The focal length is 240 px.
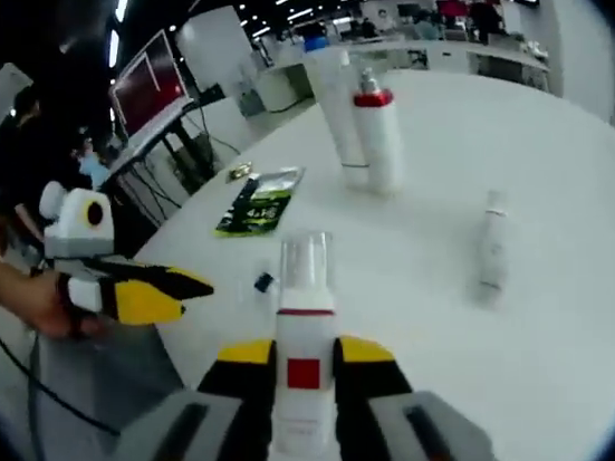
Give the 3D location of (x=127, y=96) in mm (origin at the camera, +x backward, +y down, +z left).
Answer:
(-490, -437, 576)

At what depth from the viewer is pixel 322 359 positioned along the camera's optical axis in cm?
9.7

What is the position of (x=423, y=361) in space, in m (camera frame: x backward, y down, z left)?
(-0.147, 0.102, -0.092)

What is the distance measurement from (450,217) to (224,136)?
2.012 m

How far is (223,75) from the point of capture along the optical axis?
3.397 meters

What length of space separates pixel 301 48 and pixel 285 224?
3305 mm

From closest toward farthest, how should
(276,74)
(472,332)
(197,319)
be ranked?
(472,332) < (197,319) < (276,74)

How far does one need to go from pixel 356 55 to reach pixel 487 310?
8.934 feet

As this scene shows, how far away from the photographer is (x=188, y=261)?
331mm

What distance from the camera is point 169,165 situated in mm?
1545

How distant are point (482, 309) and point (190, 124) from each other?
6.809 ft

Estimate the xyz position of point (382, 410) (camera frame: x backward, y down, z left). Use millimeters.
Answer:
(-49, 51, -22)

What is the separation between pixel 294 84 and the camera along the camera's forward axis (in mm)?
3309

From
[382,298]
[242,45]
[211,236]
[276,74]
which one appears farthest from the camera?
[242,45]

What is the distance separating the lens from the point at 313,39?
2196 mm

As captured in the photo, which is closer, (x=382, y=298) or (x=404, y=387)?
(x=404, y=387)

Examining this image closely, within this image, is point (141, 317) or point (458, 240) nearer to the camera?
point (141, 317)

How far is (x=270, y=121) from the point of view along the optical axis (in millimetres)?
3211

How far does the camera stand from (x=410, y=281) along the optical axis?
0.654 ft

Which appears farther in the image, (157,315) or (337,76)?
(337,76)

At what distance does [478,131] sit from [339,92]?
0.305 meters

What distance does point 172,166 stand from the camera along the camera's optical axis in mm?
1567

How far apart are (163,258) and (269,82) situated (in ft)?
11.906
